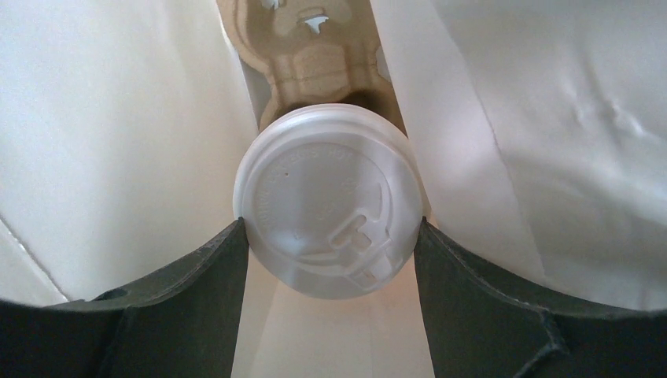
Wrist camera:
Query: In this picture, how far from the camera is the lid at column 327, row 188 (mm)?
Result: It's 141 mm away.
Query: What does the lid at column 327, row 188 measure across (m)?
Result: It measures about 0.078 m.
